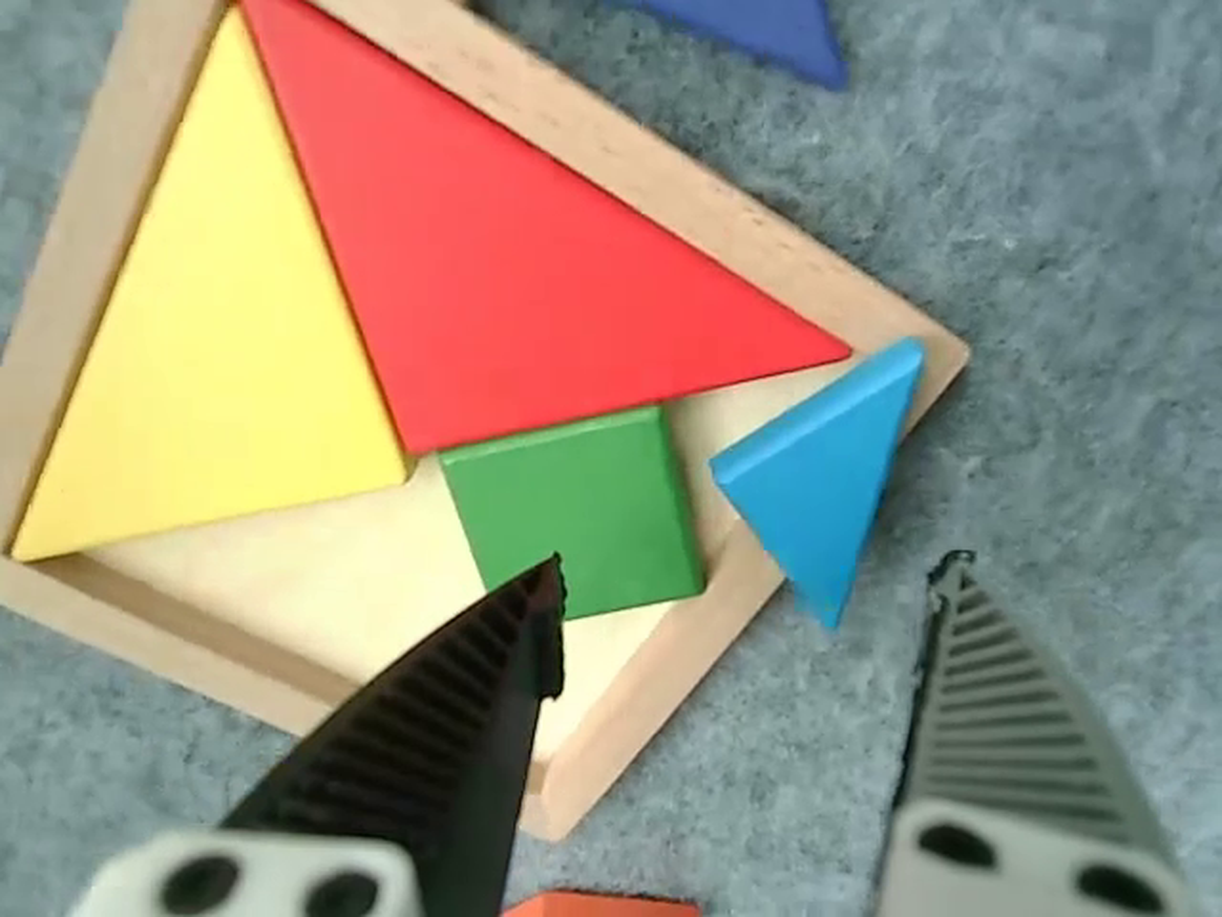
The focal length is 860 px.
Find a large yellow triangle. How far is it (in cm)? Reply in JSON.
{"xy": [222, 346], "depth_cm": 12.5}
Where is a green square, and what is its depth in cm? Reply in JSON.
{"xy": [573, 509], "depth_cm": 13.6}
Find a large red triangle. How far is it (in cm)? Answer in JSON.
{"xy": [497, 249], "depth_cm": 11.9}
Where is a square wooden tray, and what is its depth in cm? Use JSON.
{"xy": [659, 673], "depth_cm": 15.1}
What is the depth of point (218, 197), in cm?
11.6
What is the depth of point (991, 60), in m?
0.117
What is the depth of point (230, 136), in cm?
11.3
